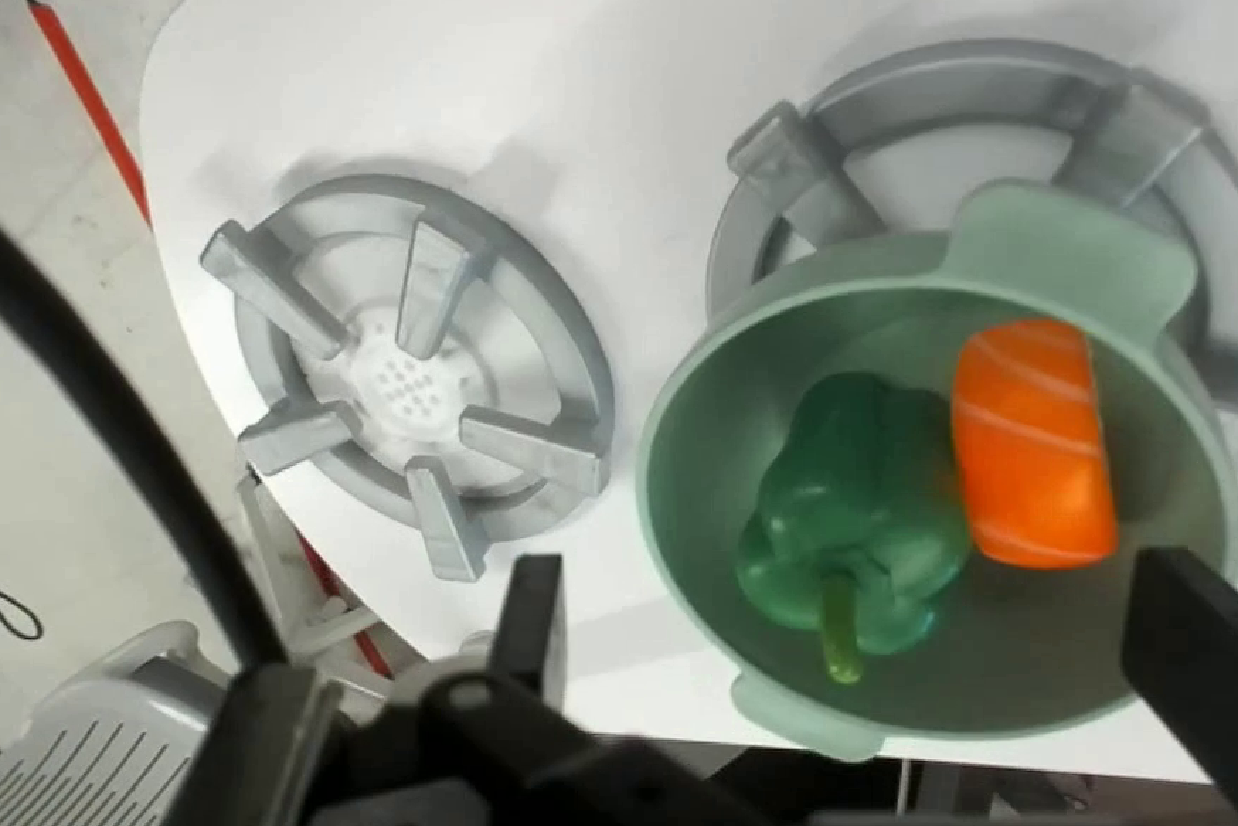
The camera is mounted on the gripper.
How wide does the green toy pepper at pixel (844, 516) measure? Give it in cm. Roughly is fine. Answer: About 5 centimetres.
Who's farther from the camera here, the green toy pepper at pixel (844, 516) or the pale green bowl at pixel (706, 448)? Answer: My answer is the pale green bowl.
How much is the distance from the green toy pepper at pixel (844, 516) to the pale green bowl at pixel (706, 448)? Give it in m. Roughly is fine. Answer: Best guess: 0.05 metres.
